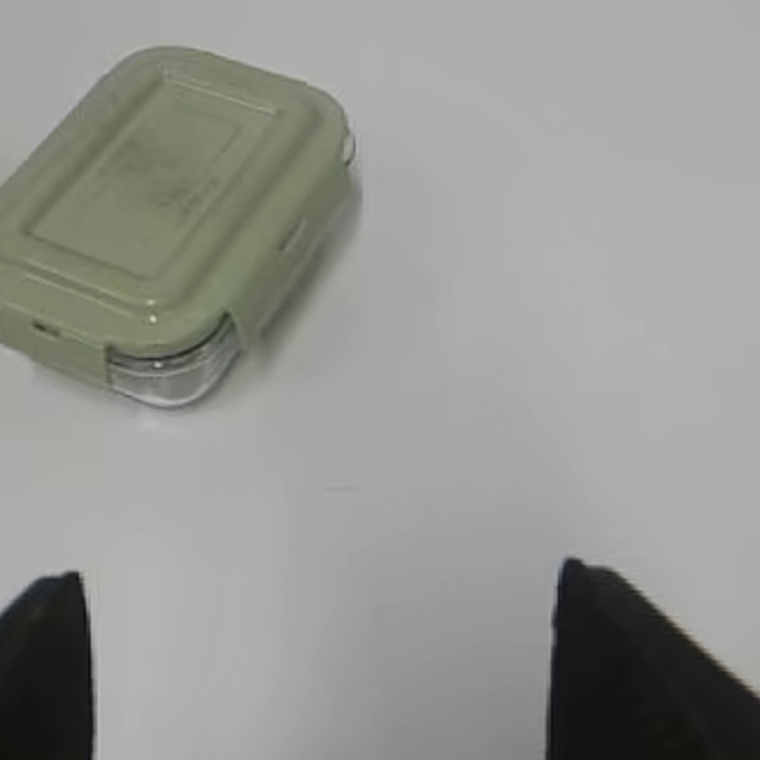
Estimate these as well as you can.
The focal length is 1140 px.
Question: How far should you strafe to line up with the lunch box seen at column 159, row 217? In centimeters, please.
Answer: 5.1 cm to the left

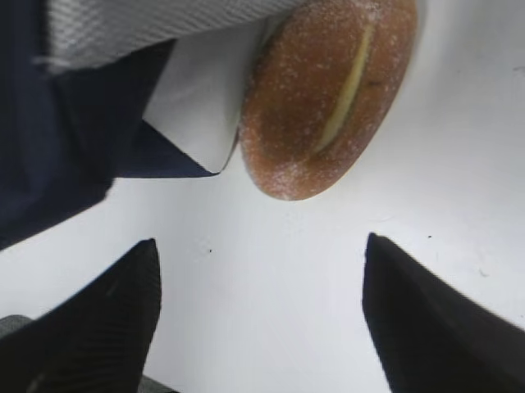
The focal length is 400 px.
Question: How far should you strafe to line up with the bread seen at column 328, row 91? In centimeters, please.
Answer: 3.0 cm to the right

